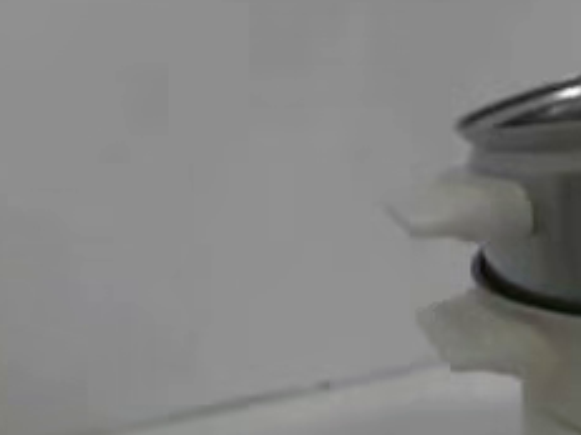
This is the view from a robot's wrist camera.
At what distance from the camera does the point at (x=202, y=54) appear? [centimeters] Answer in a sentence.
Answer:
From the viewpoint of this photo, the point at (x=202, y=54) is 68.8 cm away.
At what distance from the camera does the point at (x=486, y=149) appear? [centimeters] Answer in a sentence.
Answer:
From the viewpoint of this photo, the point at (x=486, y=149) is 37.7 cm away.
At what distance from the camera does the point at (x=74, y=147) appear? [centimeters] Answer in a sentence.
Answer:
From the viewpoint of this photo, the point at (x=74, y=147) is 68.7 cm away.
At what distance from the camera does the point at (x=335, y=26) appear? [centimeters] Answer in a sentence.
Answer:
From the viewpoint of this photo, the point at (x=335, y=26) is 69.6 cm away.
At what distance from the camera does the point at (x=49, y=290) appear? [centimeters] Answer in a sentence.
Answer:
From the viewpoint of this photo, the point at (x=49, y=290) is 70.1 cm away.
